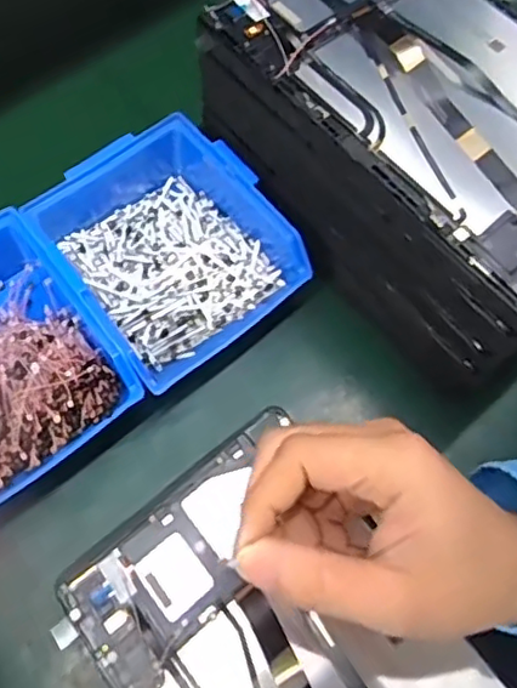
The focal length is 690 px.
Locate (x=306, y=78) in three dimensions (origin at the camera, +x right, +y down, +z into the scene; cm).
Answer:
(2.6, -14.5, 35.6)

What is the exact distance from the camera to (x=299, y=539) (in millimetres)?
283

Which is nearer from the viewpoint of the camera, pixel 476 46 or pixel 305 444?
pixel 305 444

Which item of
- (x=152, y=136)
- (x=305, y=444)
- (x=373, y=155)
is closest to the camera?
(x=305, y=444)

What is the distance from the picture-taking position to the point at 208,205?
451 mm

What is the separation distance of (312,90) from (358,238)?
0.285 ft

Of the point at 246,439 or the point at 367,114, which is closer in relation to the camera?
the point at 367,114

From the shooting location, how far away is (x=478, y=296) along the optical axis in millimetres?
333

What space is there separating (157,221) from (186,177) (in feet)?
0.144

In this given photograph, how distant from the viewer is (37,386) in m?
0.378

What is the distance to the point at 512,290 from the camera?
1.048 ft

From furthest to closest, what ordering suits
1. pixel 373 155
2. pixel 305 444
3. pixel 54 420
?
pixel 54 420 → pixel 373 155 → pixel 305 444

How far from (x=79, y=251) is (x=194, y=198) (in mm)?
85

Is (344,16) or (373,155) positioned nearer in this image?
(373,155)

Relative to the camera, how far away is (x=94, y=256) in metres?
0.436

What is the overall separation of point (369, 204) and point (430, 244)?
0.040 m

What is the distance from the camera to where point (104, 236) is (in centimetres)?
44.5

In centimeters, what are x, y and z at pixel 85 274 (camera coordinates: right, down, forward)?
(-11.0, -4.6, 42.8)

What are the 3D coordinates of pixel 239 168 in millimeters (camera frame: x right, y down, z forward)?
(-12, -109, 408)

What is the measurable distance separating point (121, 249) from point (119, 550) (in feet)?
0.596

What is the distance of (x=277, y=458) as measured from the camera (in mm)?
290

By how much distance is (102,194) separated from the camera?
45.6 centimetres

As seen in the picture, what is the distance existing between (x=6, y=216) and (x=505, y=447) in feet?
1.061
